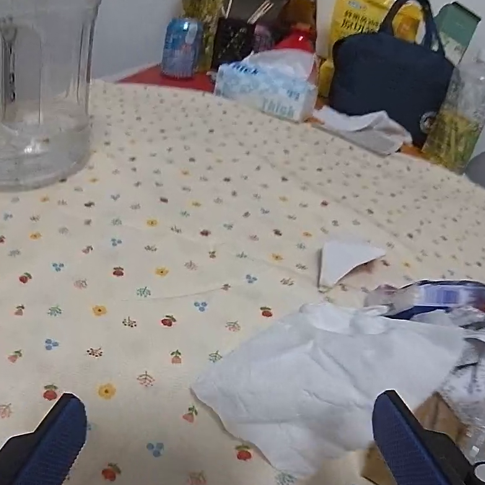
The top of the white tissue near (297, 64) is 9.7 centimeters above the table.
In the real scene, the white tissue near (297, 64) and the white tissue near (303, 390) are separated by 49.7 centimeters, point to point.
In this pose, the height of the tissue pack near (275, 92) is 6.0 centimeters.
